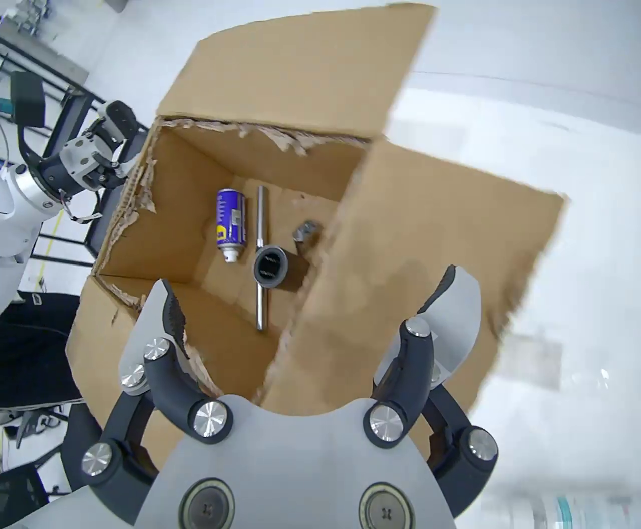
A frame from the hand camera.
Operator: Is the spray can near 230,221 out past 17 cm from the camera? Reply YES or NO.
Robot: YES
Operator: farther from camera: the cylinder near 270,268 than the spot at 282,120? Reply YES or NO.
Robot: YES
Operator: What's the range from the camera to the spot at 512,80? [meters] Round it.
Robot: 0.83 m
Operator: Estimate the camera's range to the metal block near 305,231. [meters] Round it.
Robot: 0.33 m
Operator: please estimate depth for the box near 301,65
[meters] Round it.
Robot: 0.20 m
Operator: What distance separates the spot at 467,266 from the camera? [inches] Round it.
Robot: 5 in
